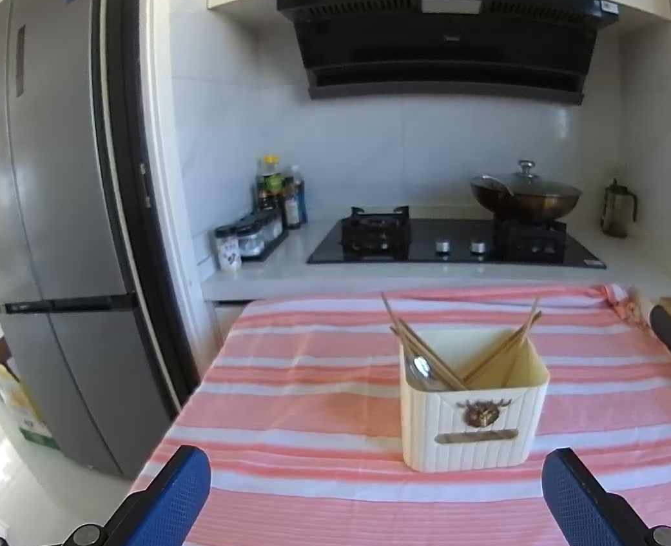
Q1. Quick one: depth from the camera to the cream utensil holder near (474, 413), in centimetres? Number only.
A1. 37.5

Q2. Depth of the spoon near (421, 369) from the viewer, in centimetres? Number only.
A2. 46.8

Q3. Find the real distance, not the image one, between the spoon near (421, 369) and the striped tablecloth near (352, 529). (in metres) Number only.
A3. 0.209

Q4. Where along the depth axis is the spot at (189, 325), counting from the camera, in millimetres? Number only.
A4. 918

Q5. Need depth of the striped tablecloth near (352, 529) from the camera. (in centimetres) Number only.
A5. 35.3

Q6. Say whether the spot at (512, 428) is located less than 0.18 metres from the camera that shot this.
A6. no

